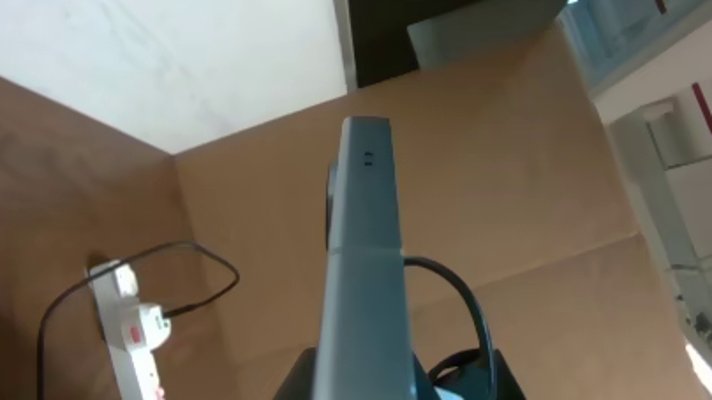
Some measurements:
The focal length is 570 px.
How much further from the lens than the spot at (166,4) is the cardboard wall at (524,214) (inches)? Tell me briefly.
18 in, approximately.
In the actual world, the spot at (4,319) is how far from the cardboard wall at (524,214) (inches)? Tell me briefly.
Straight line: 32 in.
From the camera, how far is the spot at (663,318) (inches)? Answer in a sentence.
The camera is 39 in from the spot at (663,318).
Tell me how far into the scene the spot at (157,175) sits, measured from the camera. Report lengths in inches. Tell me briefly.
About 39 in from the camera.
